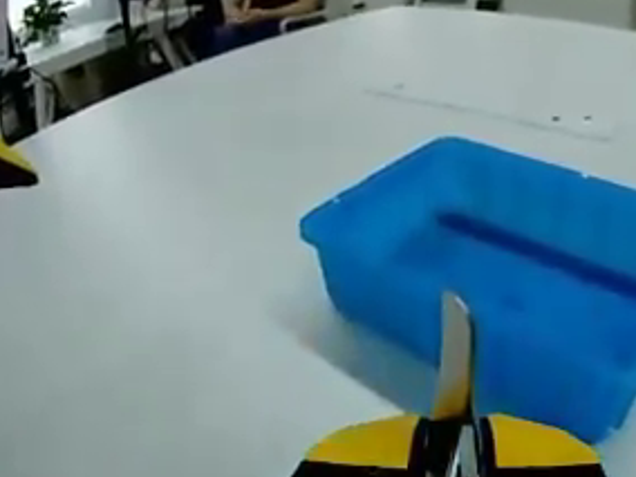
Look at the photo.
### Tell me the distance from the camera to the container seen at (511, 256). In mm, please. Number only.
252

### i need the depth for the point at (211, 126)
In mm, please. Number only.
518

